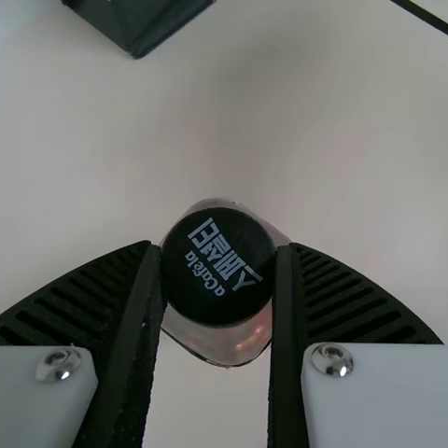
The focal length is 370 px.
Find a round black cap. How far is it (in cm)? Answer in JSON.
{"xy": [218, 252], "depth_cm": 12.1}
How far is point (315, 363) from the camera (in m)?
0.067
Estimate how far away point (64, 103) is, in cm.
39.2
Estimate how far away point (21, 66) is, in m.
0.406
